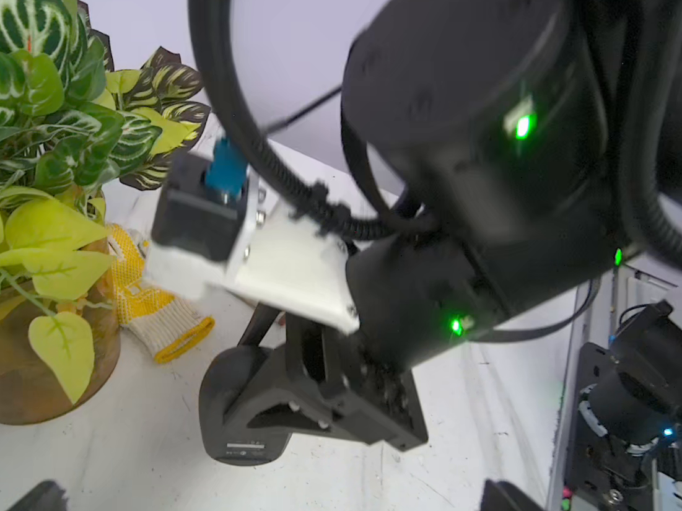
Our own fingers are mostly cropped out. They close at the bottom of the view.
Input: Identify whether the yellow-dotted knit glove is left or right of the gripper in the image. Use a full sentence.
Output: For alignment with the yellow-dotted knit glove, the direction of travel is left.
